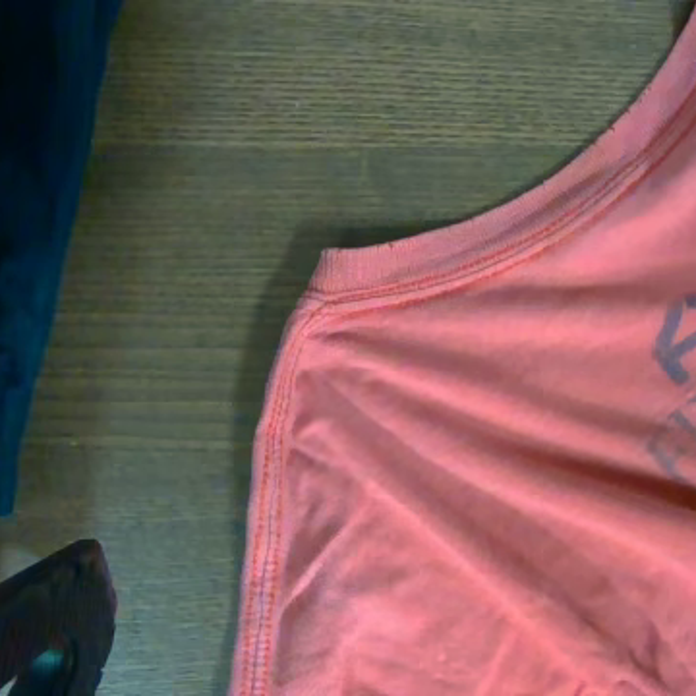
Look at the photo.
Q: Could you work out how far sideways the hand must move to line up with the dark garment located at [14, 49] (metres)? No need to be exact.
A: The TCP must translate sideways to align with the dark garment located at [14, 49], by 0.11 m to the left.
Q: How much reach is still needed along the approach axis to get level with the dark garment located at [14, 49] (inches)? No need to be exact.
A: The axial distance from the jaws to the dark garment located at [14, 49] is 5 in.
